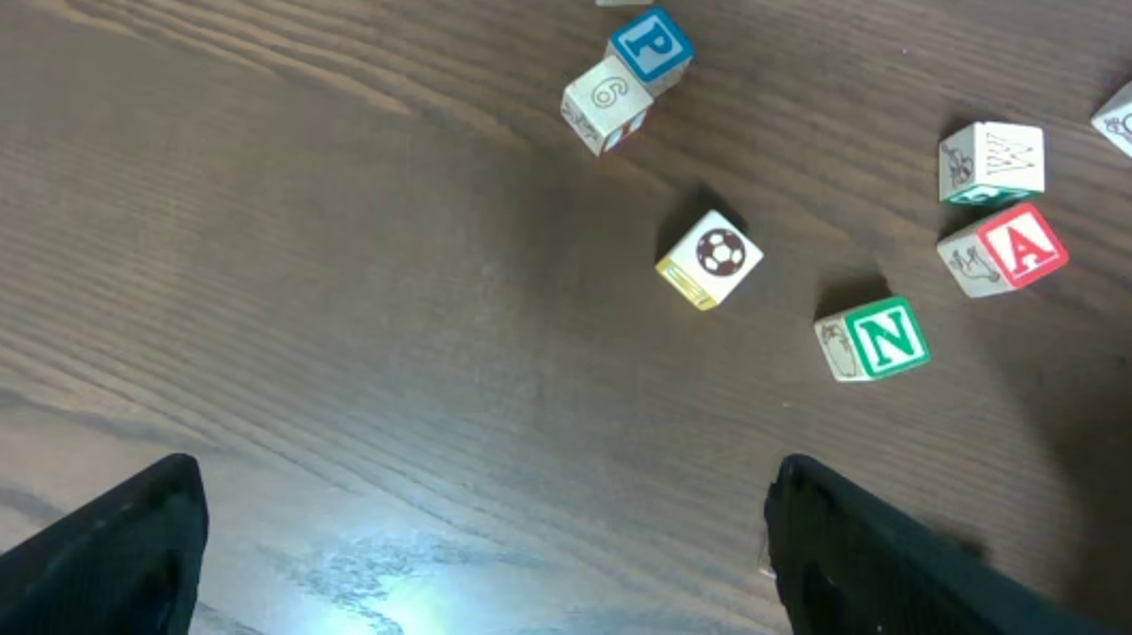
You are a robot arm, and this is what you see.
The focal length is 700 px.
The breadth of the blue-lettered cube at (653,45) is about 3.5 centimeters.
